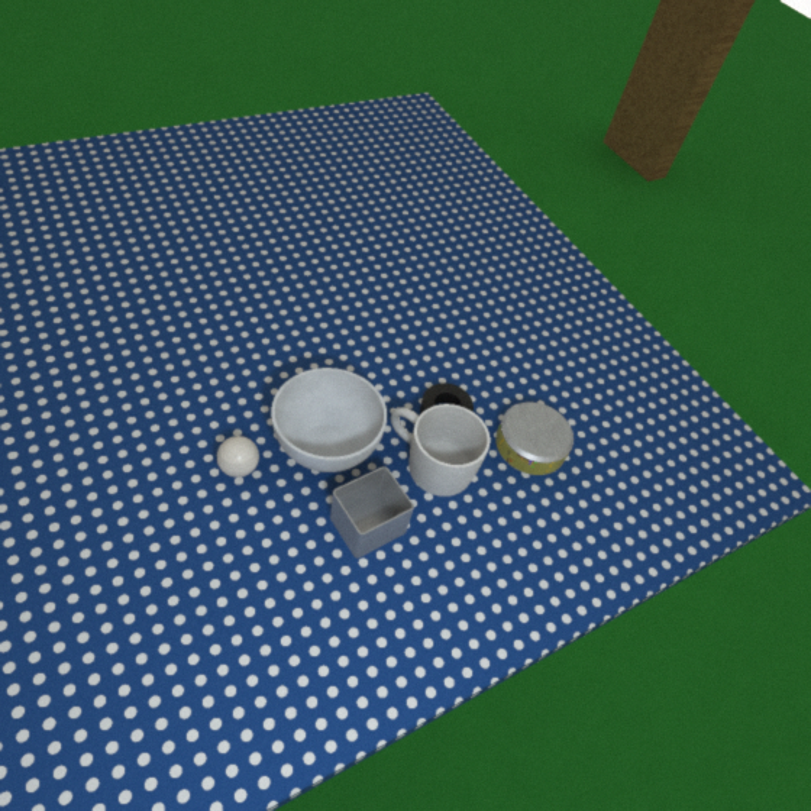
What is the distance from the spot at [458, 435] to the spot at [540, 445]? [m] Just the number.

0.093

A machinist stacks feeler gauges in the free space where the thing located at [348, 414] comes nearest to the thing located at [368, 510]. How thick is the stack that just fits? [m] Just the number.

0.018

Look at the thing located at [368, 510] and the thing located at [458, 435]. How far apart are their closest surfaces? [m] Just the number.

0.036

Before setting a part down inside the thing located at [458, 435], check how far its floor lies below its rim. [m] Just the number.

0.060

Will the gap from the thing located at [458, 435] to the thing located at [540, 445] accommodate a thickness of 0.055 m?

no

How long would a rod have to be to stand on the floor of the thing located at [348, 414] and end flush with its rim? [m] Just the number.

0.061

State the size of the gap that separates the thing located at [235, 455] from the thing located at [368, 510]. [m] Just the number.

0.092

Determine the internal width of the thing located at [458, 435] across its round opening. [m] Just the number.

0.075

